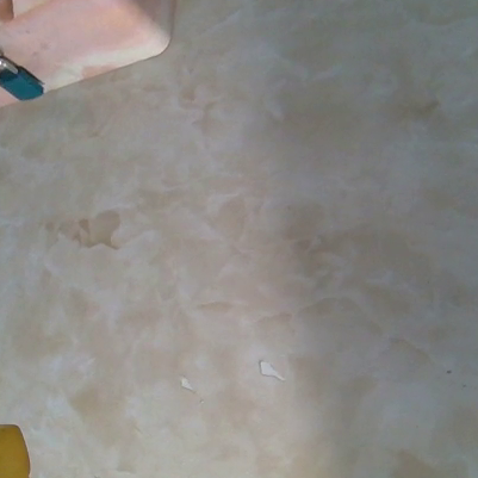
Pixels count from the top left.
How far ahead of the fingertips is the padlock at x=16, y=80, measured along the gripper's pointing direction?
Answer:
Estimated 31.2 centimetres.
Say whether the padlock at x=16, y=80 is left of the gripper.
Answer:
yes
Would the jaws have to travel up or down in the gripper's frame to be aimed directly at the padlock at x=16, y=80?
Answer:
You'd move up.
